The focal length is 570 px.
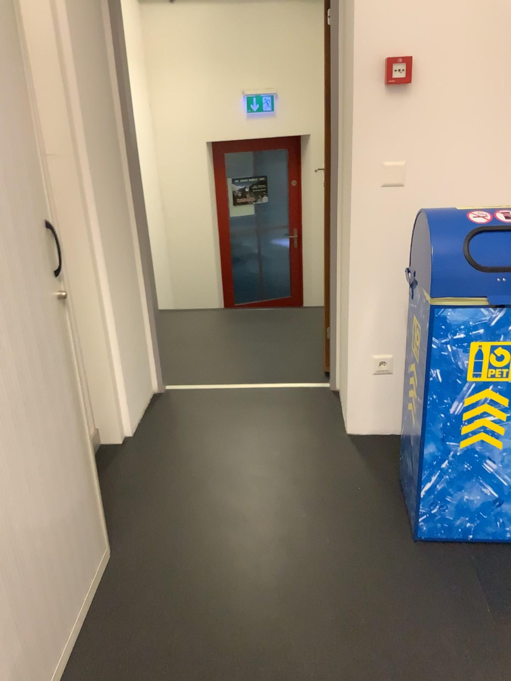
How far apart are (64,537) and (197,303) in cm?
351

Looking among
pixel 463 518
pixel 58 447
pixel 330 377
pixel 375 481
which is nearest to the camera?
pixel 58 447

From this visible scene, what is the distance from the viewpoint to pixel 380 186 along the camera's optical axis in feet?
7.11

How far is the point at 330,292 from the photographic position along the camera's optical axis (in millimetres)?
2693

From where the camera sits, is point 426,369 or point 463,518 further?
point 463,518

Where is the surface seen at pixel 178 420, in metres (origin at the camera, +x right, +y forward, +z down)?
(-0.37, 2.76, 0.42)

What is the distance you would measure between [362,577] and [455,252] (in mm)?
1045

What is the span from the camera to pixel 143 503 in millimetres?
2201

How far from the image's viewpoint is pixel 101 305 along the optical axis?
238 cm

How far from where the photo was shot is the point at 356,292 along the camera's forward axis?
8.03 feet

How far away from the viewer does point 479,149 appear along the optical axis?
6.84 feet

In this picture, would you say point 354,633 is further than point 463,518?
No

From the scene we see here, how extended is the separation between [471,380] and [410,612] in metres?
0.71

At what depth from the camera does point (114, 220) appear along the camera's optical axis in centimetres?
245

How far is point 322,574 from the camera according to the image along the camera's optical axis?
5.97ft

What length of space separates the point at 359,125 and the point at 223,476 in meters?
1.47

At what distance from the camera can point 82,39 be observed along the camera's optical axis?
2172 mm

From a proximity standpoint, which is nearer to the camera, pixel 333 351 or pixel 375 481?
pixel 375 481

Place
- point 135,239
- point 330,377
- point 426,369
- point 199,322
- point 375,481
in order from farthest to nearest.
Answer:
1. point 199,322
2. point 330,377
3. point 135,239
4. point 375,481
5. point 426,369

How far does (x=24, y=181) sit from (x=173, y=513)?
133 cm

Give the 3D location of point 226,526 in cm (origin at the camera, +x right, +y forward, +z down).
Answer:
(-10, 205, 70)

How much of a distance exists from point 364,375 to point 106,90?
1615 millimetres

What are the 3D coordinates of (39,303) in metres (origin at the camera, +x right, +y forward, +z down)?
(-0.53, 1.42, -0.07)
